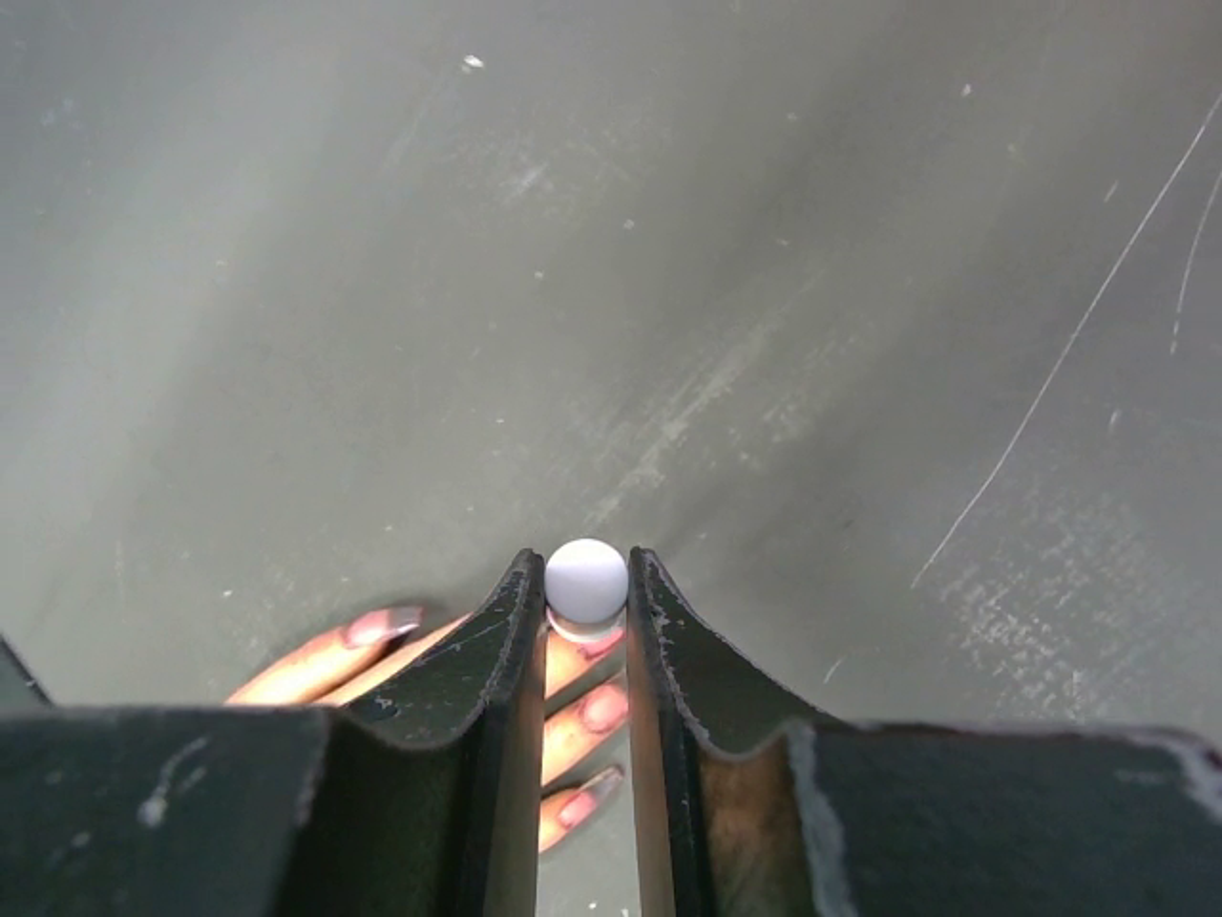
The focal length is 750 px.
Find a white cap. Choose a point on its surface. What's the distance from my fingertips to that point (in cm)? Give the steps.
Where the fingertips would meet: pixel (592, 566), depth ≈ 14.9 cm
White cap: pixel (587, 572), depth ≈ 13.3 cm
Forward = object depth − fingertip depth = 13.3 − 14.9 = -1.6 cm
Right of the fingertips ≈ -0.1 cm
Down from the fingertips ≈ -0.1 cm
Straight-line distance = √(forward² + right² + down²) = √((-1.6)² + (-0.1)² + (-0.1)²) = 1.6 cm
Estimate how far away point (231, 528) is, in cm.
24.6
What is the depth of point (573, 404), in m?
0.200
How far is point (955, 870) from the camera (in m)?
0.030
